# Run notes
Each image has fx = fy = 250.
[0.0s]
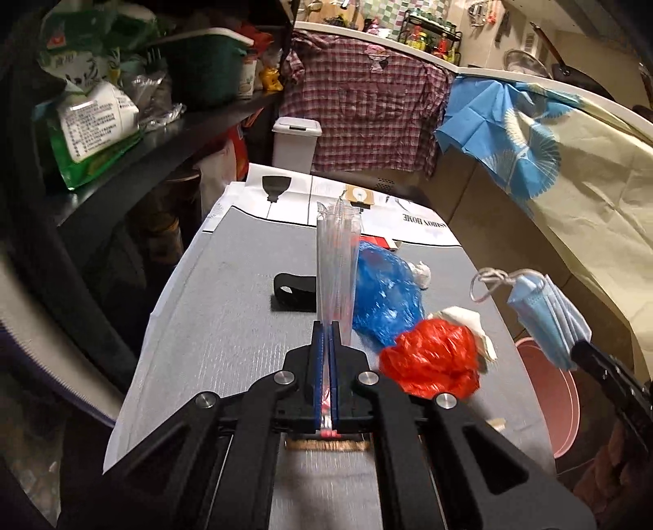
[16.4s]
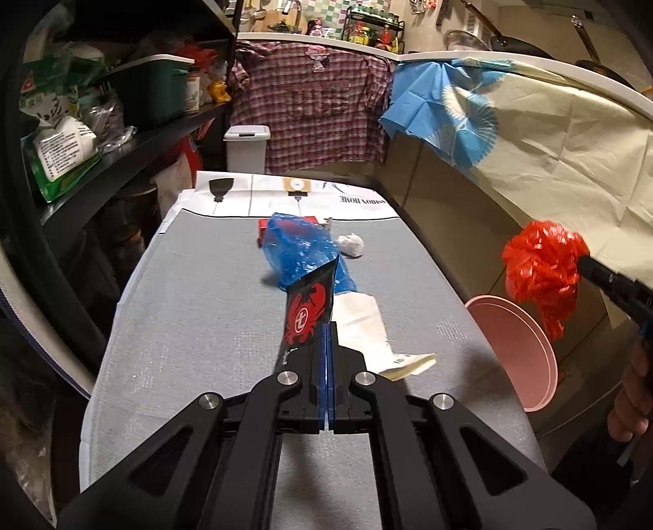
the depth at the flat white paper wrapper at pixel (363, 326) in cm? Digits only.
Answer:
25.9
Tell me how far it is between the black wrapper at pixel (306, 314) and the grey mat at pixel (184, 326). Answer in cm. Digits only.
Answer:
17.6
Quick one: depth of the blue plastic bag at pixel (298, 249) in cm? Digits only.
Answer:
28.7
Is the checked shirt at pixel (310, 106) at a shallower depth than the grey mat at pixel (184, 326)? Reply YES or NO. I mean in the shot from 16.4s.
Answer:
NO
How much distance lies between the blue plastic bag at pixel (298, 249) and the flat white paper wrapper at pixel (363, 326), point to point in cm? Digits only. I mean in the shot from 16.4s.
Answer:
11.4
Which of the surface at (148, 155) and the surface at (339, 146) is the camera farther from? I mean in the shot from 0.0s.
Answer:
surface at (339, 146)
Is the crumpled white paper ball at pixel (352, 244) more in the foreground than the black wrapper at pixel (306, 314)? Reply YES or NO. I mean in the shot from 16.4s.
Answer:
NO
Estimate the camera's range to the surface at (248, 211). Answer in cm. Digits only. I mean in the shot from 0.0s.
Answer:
38.9
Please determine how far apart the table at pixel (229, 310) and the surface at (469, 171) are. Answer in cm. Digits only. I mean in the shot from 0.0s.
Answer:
100.7
